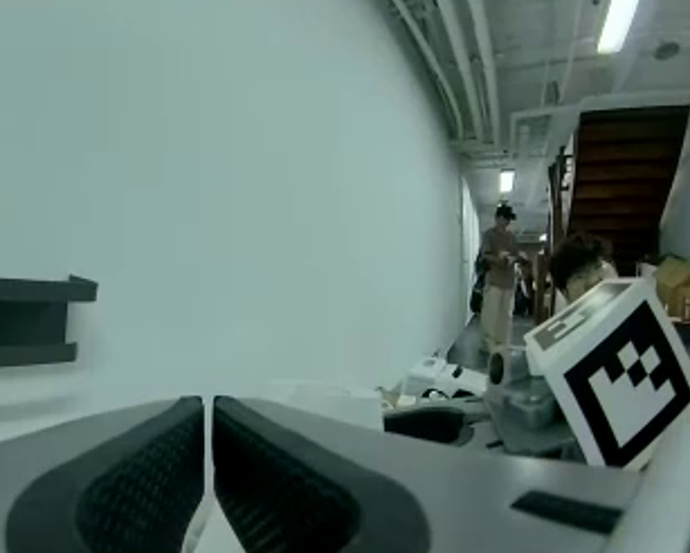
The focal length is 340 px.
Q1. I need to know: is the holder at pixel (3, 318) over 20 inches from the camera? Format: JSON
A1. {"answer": false}

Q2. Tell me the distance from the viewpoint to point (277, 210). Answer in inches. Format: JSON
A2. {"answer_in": 30}

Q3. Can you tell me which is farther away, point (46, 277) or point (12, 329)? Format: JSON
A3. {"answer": "point (46, 277)"}

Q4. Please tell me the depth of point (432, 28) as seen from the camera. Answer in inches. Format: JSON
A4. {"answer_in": 79}

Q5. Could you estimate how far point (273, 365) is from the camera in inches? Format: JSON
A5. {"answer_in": 31}

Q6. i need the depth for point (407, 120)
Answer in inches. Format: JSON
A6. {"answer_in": 77}

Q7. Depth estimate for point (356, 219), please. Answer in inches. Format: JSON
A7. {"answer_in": 47}

